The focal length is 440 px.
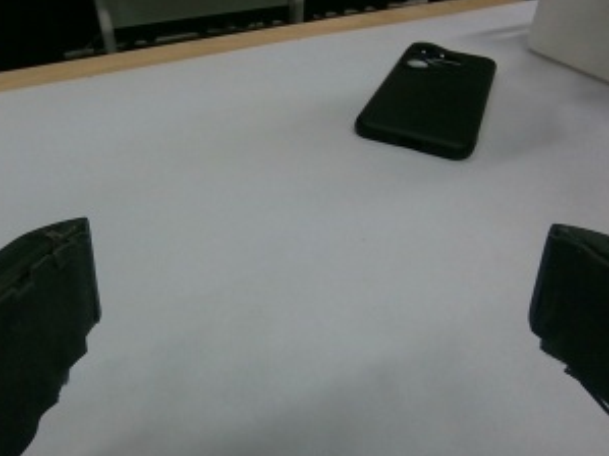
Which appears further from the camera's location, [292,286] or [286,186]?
[286,186]

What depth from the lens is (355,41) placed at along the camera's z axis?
0.438 metres

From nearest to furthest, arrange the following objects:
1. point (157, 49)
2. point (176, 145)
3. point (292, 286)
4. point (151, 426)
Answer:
point (151, 426) → point (292, 286) → point (176, 145) → point (157, 49)

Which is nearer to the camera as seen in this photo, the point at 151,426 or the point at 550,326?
the point at 550,326

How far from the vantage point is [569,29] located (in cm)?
39.1

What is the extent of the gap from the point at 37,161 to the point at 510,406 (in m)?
0.279

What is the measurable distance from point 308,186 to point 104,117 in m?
0.163

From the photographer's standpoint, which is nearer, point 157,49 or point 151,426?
point 151,426

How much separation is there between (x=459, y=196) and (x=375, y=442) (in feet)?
0.502

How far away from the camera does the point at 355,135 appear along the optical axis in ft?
0.995

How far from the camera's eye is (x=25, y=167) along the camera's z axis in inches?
10.08

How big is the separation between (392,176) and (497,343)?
4.64 inches

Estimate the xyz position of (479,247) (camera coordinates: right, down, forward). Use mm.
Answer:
(87, 10, 228)

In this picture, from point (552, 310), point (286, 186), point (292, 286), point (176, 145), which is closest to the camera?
point (552, 310)

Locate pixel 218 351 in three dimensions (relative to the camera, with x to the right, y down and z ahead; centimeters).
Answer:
(-3.4, 4.9, 17.4)

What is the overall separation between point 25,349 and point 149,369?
108mm

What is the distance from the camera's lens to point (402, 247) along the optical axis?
225 mm

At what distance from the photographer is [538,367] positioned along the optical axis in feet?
0.586

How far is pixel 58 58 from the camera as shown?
145.6cm

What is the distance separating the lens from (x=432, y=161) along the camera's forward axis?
0.931ft

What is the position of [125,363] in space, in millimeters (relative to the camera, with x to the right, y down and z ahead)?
(-69, 52, 167)

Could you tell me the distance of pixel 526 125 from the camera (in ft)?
1.068

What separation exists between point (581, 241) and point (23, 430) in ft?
0.324
